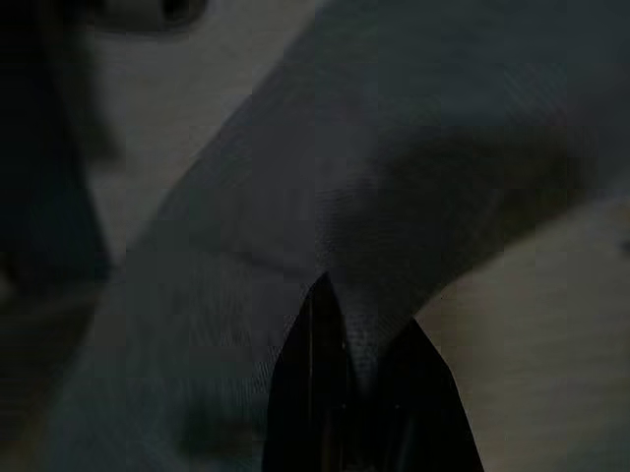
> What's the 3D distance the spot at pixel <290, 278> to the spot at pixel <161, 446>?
about 5.5 centimetres
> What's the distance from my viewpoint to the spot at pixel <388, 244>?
about 8.8 centimetres
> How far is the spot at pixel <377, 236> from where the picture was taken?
about 9.0 centimetres
